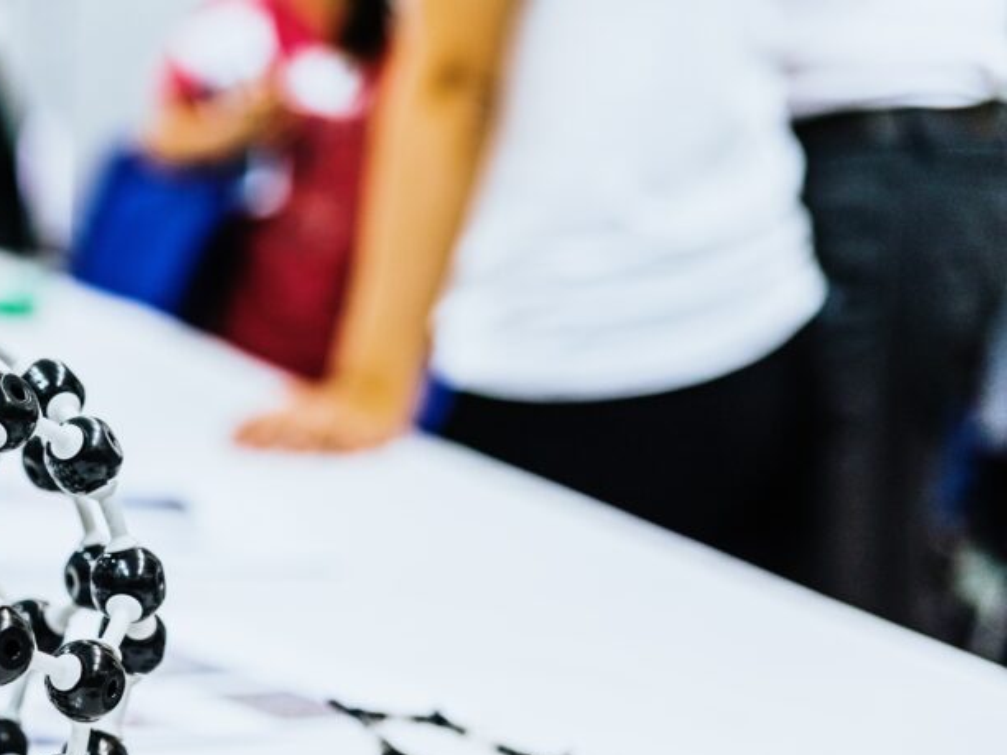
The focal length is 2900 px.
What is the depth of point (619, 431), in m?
1.78
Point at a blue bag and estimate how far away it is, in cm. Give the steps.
Pixel: (153, 227)
Edges: (88, 283), (239, 162)
Span in pixels = sqrt((239 - 88)^2 + (283 - 162)^2) = 193 px
Actual span: about 21.4 cm
Distance from the camera = focal length * actual span / span in pixels = 2900 * 21.4 / 193 = 321.6 cm
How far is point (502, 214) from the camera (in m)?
1.77
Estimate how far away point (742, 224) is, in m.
1.73
